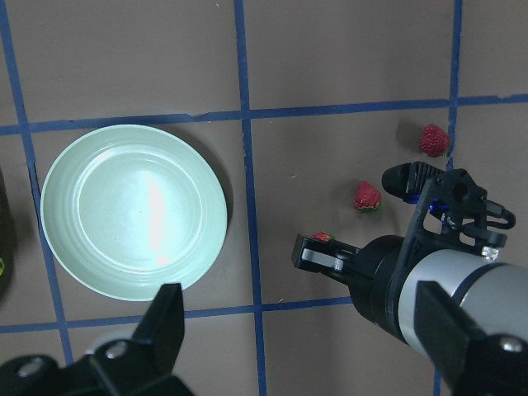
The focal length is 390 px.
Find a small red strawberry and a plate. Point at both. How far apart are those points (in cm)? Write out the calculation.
Small red strawberry: pixel (435, 142), depth ≈ 42.6 cm
Plate: pixel (134, 212), depth ≈ 44.1 cm
Gap in the image plane ≈ 34.5 cm
Depth gap = 44.1 − 42.6 = 1.5 cm
Total distance = √(gap in the image plane² + depth gap²) = √(34.5² + 1.5²) = 34.5 cm
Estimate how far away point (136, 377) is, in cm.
8.7
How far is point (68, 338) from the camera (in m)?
0.474
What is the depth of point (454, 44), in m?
0.431
